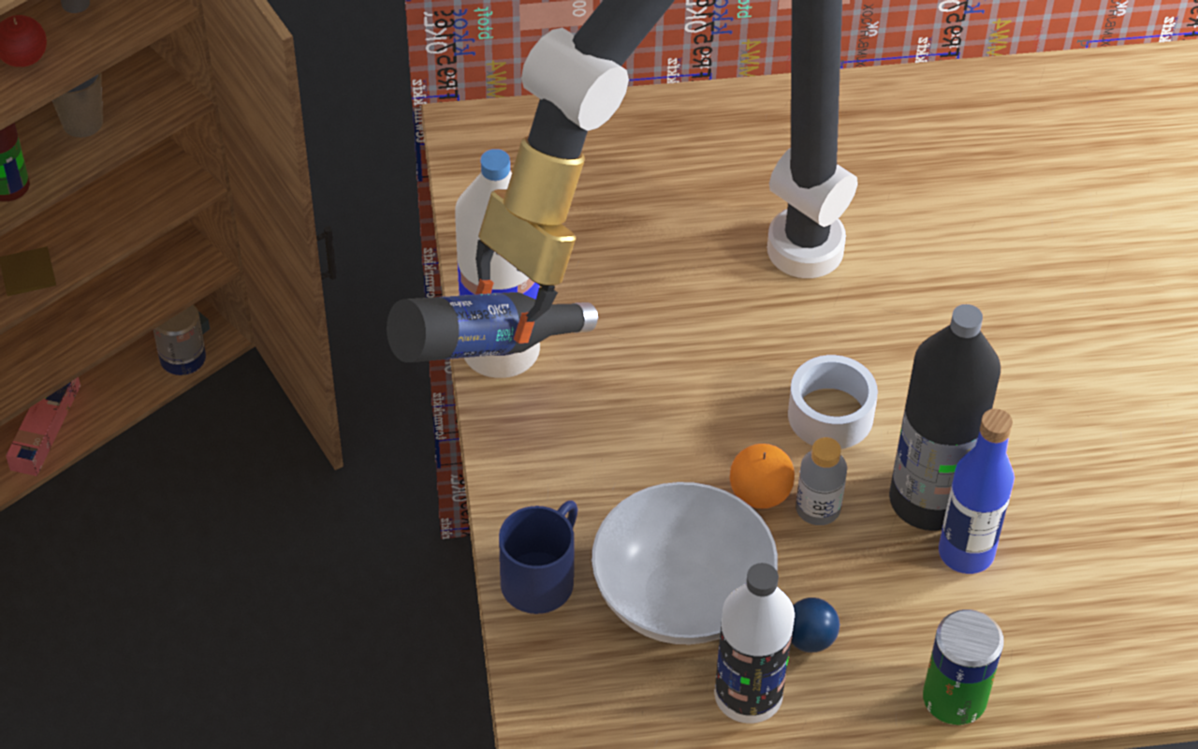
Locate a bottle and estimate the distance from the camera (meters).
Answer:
[942,416], 2.485 meters

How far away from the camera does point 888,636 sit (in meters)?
2.562

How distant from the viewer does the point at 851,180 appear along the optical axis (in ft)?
9.090

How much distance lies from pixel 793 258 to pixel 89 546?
4.633 ft

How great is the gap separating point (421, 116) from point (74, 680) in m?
1.101

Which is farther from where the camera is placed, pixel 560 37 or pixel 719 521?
pixel 719 521

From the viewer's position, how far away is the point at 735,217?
9.557 feet

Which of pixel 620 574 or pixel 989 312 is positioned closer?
pixel 620 574

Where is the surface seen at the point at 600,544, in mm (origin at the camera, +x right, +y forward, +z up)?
(1, 2563, -176)

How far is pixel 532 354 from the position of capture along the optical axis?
9.051ft

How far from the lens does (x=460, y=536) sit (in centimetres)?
376.9

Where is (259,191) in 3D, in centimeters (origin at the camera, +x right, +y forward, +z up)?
(-48.6, 353.6, 26.2)

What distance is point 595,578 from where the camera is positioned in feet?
8.279

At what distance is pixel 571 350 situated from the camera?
2787 mm

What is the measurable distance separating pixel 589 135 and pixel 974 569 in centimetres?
75.0

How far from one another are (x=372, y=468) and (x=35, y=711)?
63.7 centimetres

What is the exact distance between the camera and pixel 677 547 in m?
2.618

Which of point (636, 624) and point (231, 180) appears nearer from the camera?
point (636, 624)
